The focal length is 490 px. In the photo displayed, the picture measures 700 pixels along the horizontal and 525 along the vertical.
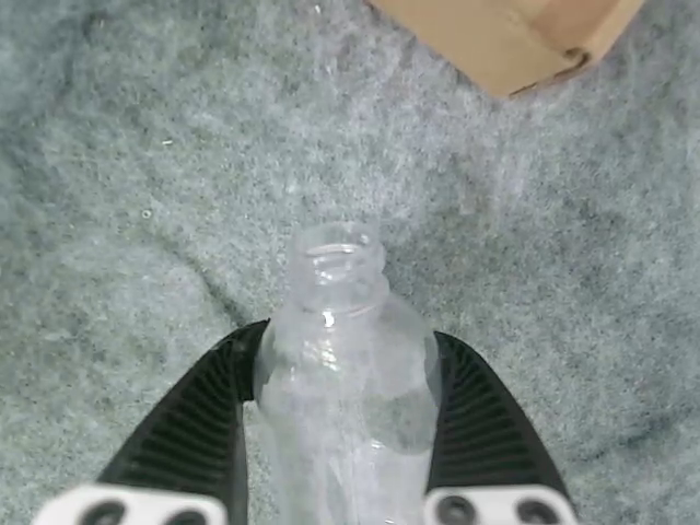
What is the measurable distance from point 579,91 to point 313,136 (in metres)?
0.087

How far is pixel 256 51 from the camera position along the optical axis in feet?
0.500

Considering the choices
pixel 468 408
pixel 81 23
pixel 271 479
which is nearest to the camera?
pixel 468 408

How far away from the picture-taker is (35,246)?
16.1cm

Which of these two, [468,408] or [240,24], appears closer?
[468,408]

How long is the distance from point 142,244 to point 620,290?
164 millimetres

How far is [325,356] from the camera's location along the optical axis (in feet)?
0.384

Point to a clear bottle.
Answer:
[345, 372]

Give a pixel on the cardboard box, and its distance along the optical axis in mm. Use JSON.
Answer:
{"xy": [514, 38], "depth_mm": 113}

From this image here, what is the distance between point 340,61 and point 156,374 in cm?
12.1

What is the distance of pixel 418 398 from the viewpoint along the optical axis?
0.117 metres

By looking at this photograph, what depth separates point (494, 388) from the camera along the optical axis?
0.105m

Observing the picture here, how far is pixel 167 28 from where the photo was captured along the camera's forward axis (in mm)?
150

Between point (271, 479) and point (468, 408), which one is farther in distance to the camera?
point (271, 479)

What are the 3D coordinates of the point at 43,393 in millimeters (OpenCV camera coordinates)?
(-110, 45, 171)

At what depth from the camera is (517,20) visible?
0.107m

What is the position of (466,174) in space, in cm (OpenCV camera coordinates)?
(3.5, -2.9, 16.3)

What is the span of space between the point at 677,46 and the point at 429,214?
96mm

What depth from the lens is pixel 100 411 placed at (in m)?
0.173
